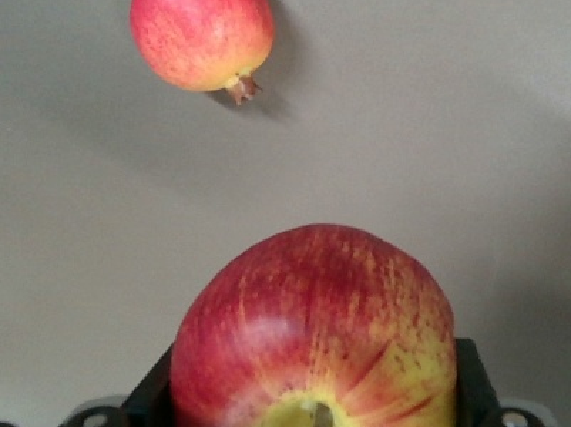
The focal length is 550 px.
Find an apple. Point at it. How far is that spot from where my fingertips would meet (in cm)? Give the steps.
Where the fingertips would meet: at (323, 379), depth ~ 16.4 cm
Apple: at (313, 360), depth ~ 12.0 cm
Ahead = object depth - fingertip depth = 12.0 - 16.4 = -4.4 cm
Right of the fingertips ~ 0.1 cm
Down from the fingertips ~ -2.1 cm
Distance = sqrt(ahead**2 + right**2 + down**2) = sqrt((-4.4)**2 + 0.1**2 + (-2.1)**2) = 4.9 cm
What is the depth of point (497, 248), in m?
0.363
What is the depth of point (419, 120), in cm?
35.1
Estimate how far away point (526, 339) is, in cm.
37.4
